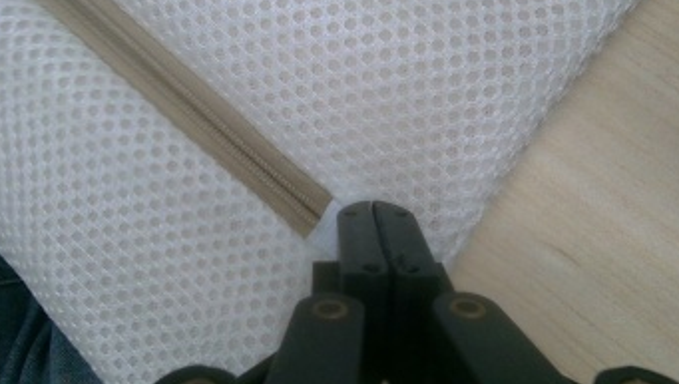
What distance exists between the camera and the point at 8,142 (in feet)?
0.38

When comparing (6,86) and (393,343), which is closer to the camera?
(393,343)

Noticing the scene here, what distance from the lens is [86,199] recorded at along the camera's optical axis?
98mm

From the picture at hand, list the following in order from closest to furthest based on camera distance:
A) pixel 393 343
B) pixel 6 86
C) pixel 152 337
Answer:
pixel 393 343 → pixel 152 337 → pixel 6 86

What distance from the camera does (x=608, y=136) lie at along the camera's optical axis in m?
0.11

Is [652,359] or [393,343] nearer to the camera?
[393,343]

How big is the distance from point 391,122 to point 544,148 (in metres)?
0.04

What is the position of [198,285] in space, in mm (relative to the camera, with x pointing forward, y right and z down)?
(95, -31, 21)

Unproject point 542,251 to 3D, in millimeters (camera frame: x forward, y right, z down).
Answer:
(107, 50, 15)

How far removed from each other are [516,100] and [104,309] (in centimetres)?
10.8

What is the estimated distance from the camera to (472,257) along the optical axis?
0.357 feet

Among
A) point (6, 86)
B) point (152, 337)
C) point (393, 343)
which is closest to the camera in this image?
point (393, 343)

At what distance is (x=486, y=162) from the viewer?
108mm

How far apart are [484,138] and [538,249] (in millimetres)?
31

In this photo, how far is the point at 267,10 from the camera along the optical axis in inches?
4.54

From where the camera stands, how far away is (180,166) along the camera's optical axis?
9.7 centimetres

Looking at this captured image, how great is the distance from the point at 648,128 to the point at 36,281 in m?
0.15

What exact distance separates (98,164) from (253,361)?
0.06m

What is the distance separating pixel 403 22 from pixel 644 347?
3.84 inches

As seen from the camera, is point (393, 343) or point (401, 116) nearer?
point (393, 343)

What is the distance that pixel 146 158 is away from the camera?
0.320 feet

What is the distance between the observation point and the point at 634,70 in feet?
0.35

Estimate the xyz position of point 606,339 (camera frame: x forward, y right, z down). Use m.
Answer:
(0.102, 0.064, 0.035)
